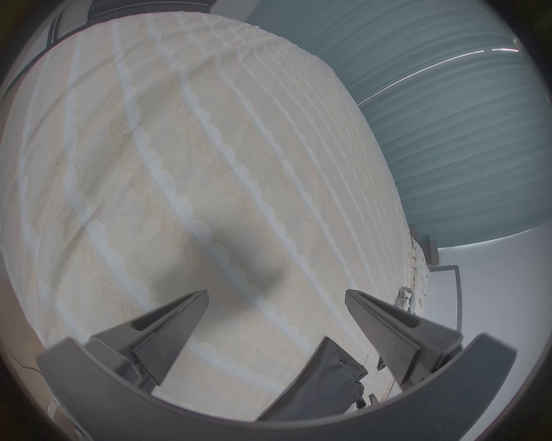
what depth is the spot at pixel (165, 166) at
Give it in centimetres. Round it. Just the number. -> 12
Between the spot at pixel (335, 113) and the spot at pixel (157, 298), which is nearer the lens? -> spot at pixel (157, 298)
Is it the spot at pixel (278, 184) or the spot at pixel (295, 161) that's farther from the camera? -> spot at pixel (295, 161)
